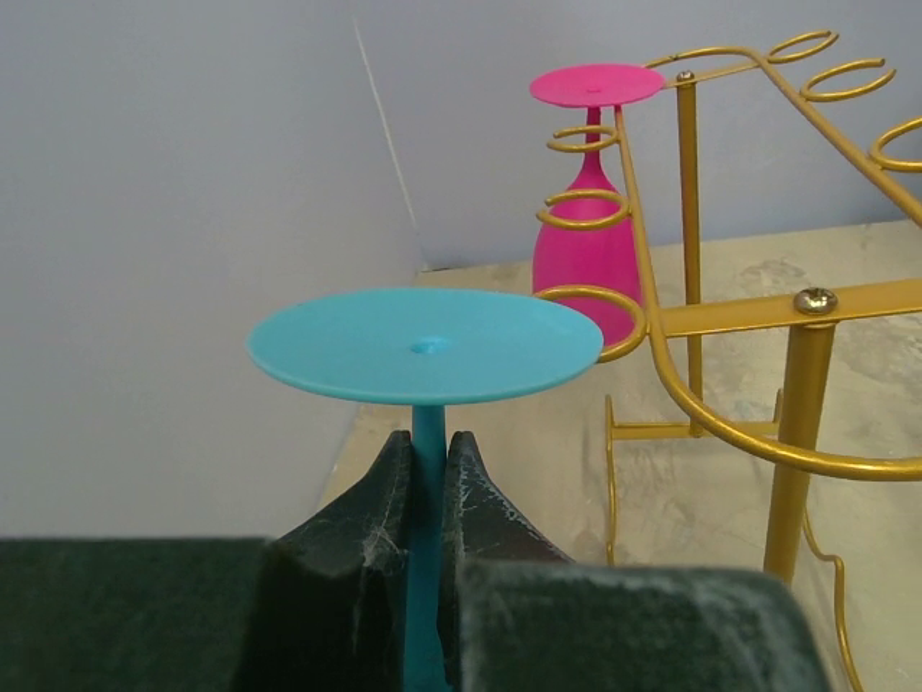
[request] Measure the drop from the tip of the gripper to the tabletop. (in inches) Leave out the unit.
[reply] 12.5
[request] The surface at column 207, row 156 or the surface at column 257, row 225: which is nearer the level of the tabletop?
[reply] surface at column 257, row 225
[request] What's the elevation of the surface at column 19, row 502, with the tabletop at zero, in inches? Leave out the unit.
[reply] 9.1
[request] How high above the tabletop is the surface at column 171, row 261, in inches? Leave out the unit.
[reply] 10.9
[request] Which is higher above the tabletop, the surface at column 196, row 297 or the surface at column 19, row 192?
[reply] surface at column 19, row 192
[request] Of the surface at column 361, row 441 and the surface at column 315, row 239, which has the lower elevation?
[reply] surface at column 361, row 441
